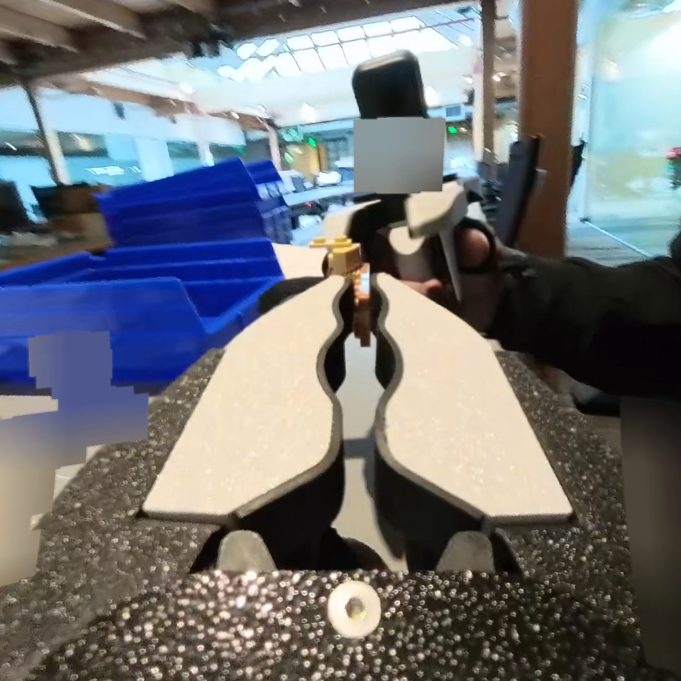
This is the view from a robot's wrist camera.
is point (539, 504) nearer to camera compared to point (268, 382)
(Y/N) Y
If you measured straight from point (602, 324) to point (539, 504) with a ruler, what would you get (millimetres)? That's roughly 318 mm.
Which is closer: point (185, 239), point (244, 403)? Point (244, 403) is nearer.
Depth of point (602, 324) minus depth of point (323, 454) (millimetres)? 254 mm.
Please verify whether the lens is less than 2000 mm from point (608, 190). (Y/N) N
Roughly how far is point (185, 239) from point (268, 382) in the actual scene (millimetres)? The distance is about 762 mm.
If I drew a straight line from point (323, 454) to point (244, 403), how long would it be (millimetres)? I get 20 mm.
